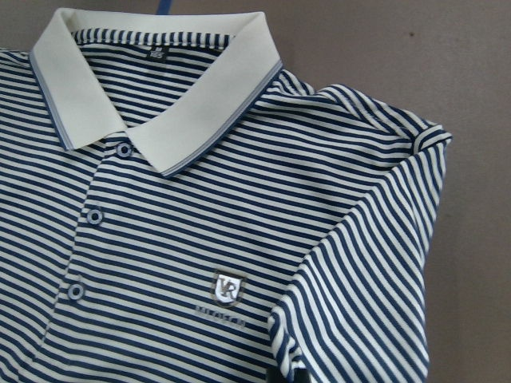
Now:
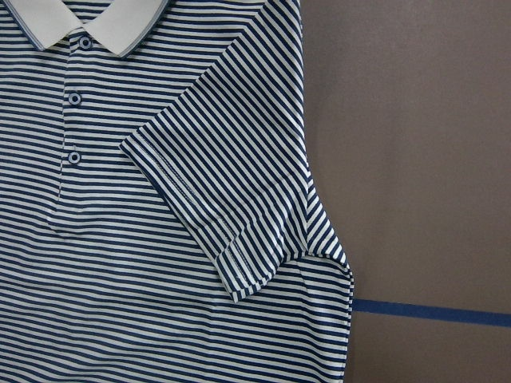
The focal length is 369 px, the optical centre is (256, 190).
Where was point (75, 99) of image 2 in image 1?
[95, 217]
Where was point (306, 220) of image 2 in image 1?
out of view
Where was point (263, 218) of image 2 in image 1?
out of view
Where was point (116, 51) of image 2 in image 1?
[159, 167]
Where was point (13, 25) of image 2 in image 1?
[43, 113]
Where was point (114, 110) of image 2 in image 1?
[141, 239]
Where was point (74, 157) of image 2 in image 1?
[76, 291]
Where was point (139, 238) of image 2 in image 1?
out of view
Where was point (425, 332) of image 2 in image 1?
out of view
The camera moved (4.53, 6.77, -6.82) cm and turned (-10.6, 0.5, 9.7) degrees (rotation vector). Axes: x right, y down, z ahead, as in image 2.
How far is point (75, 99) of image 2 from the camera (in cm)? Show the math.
Match in image 1: (95, 217)
Lens distortion: small
With the camera's turn undone = (95, 217) rotated by (10.6, -0.5, -9.7) degrees = (93, 176)
Shift in y = 176 - 99 = 77 px
Pixels from centre = 176 - 190 = -14 px
Depth = (focal length × move down - pixels from centre × move ahead) / shift = (369 × 6.77 - (-14) × (-6.82)) / 77 = (2498.13 - 95.48) / 77 = 2402.65 / 77 = 31.2 cm
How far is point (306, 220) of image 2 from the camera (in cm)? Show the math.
Match in image 1: out of view, so can't triangulate
Depth by eye ≈ 28.7 cm
